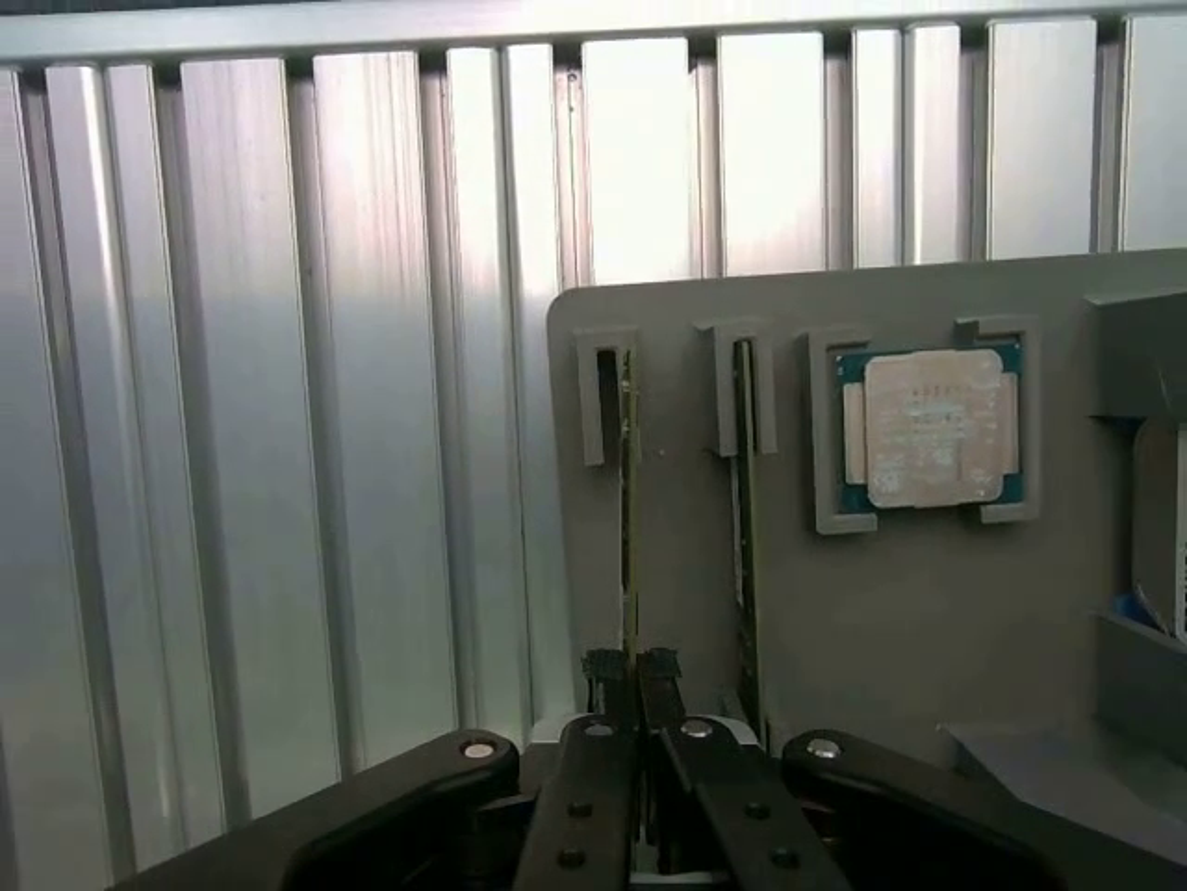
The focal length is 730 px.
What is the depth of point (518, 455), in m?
0.227
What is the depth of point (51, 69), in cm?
21.6
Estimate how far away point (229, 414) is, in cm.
22.6
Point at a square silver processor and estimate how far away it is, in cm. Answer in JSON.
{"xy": [933, 416], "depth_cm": 20.0}
